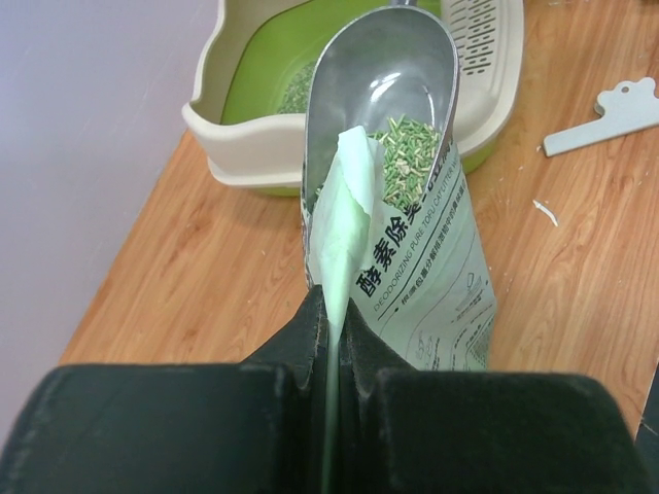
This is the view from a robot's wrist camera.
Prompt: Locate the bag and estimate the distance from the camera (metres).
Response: (434, 278), 0.20 m

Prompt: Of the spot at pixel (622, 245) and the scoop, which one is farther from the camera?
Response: The spot at pixel (622, 245)

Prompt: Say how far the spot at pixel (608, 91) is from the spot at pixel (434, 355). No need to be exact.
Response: Approx. 0.35 m

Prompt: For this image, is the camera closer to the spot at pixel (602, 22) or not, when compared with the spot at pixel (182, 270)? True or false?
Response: True

